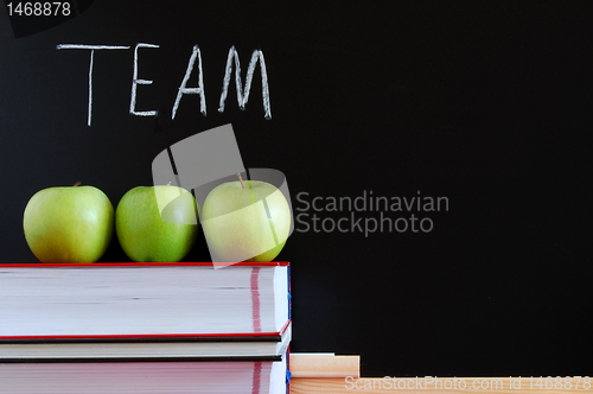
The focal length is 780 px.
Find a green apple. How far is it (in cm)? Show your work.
Position in the image: (69, 224)
Opposite edges: (24, 228), (113, 220)
Apparent span = √((113 - 24)² + (228 - 220)²) = 89 px
True span ≈ 7.7 cm
Depth = focal length × true span / apparent span = 780 × 7.7 / 89 = 67.5 cm
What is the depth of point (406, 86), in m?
0.764
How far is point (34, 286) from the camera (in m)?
0.642
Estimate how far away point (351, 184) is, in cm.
76.3
